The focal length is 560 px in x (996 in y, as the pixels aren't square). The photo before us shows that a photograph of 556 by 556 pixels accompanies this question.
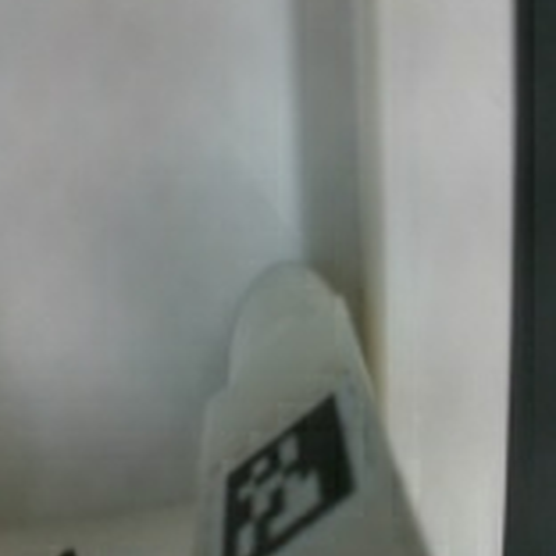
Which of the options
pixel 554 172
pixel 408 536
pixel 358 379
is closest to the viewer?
pixel 408 536

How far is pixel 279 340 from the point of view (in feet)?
0.395

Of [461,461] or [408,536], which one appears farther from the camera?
[461,461]

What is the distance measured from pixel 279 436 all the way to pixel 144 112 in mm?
67

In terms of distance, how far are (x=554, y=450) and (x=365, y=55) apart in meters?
0.084

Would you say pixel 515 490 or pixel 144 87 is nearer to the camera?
pixel 144 87

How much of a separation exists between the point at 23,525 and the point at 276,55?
98 mm

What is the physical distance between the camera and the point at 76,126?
13.9 centimetres

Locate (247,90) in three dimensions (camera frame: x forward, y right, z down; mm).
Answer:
(140, -7, -26)

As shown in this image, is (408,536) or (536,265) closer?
(408,536)

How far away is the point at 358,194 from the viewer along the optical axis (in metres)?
0.145

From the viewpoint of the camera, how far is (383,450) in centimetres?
8.1

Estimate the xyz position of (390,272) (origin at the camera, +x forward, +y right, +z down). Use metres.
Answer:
(0.121, 0.024, -0.001)

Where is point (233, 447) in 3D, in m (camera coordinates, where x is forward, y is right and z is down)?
(0.100, -0.008, 0.017)

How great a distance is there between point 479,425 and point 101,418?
0.314 ft

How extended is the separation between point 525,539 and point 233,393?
0.327 ft

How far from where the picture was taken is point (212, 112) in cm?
14.0

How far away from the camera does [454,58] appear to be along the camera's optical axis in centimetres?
11.4

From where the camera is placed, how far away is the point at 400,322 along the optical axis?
0.122 m

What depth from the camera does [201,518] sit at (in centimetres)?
9.1

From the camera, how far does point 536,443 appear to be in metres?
0.159

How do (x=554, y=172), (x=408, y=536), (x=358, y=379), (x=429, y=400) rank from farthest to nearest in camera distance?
(x=554, y=172) → (x=429, y=400) → (x=358, y=379) → (x=408, y=536)

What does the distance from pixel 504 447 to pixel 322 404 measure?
0.055 meters
